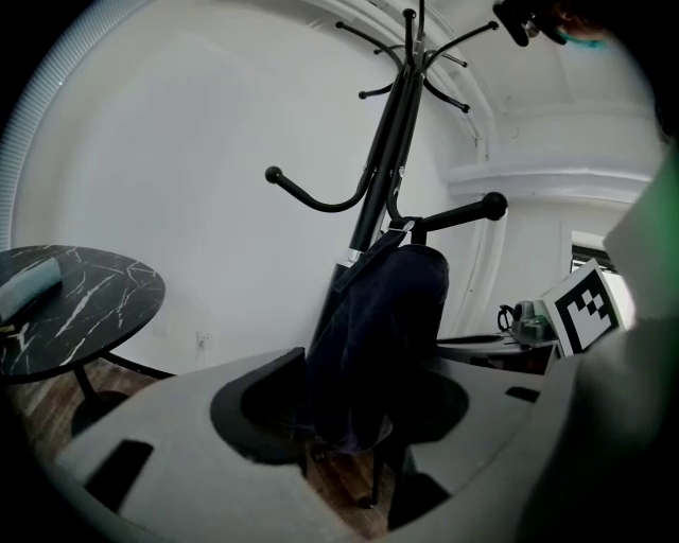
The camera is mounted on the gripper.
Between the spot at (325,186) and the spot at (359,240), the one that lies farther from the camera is the spot at (325,186).
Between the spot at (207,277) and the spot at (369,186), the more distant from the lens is the spot at (207,277).
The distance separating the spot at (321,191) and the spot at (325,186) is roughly 3.4 centimeters.
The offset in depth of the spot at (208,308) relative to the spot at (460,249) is -58.5 centimeters.
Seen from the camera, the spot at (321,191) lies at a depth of 76.4 centimeters.
